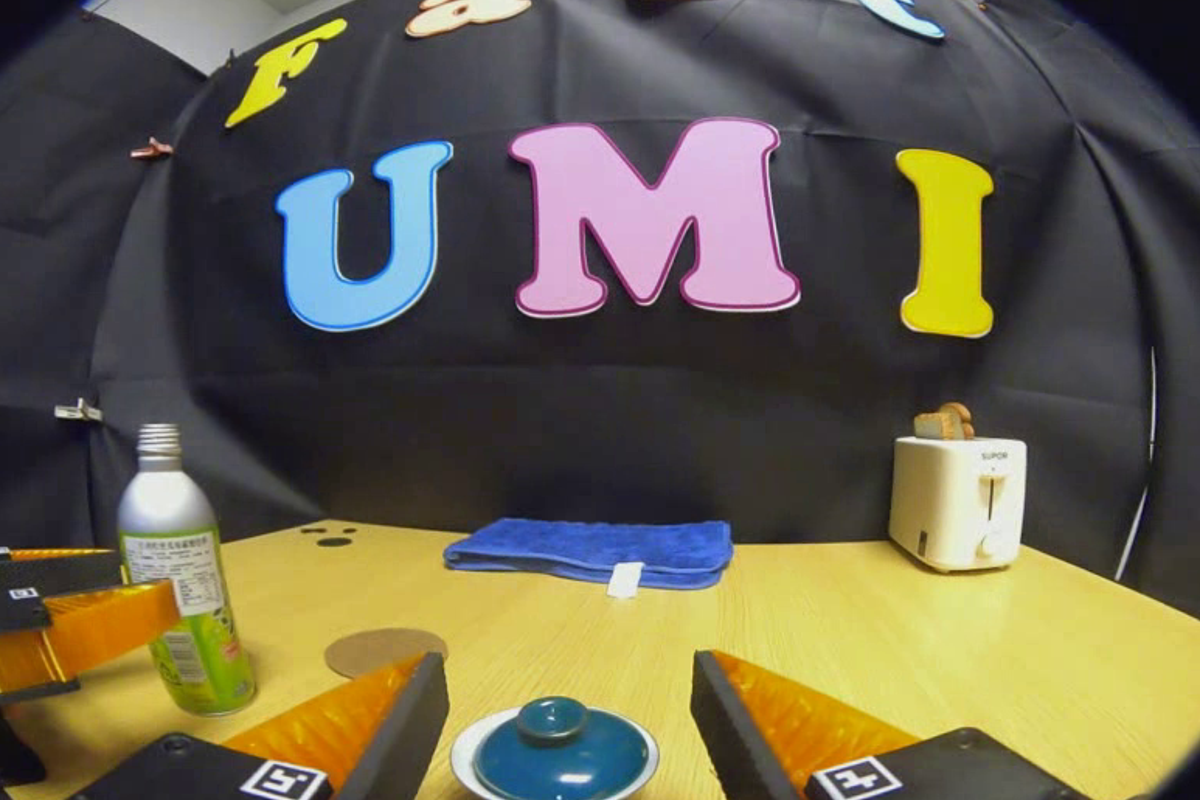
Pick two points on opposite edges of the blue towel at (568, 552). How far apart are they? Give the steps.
Physical size ≈ 37.1 cm
Edge pixels: (446, 550), (731, 555)
Size in pixels = sqrt((731 - 446)^2 + (555 - 550)^2) = 285 px
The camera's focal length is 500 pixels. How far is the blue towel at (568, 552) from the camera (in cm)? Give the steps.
Distance = focal length * physical size / size in pixels = 500 * 37.1 / 285 = 65.1 cm
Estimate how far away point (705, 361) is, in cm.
65.6
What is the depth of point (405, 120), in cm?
60.1
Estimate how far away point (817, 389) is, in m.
0.635
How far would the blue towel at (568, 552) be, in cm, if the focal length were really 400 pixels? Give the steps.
Distance = focal length * physical size / size in pixels = 400 * 37.1 / 285 = 52.1 cm
